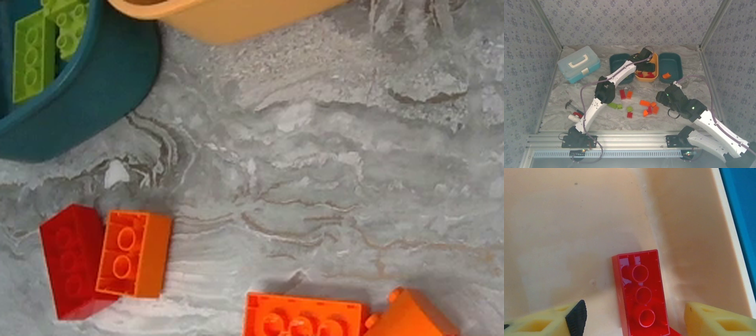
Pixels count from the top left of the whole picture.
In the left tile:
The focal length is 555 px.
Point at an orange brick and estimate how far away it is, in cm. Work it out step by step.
Location: (135, 253)
Endpoints: (128, 295), (140, 211)
Size in pixels = √((140 − 128)² + (295 − 211)²) = 85 px
Physical size ≈ 4.8 cm
Distance from the camera = focal length × physical size / size in pixels = 555 × 4.8 / 85 = 31.3 cm
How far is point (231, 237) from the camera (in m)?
0.309
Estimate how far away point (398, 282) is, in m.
0.264
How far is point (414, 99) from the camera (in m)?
0.275
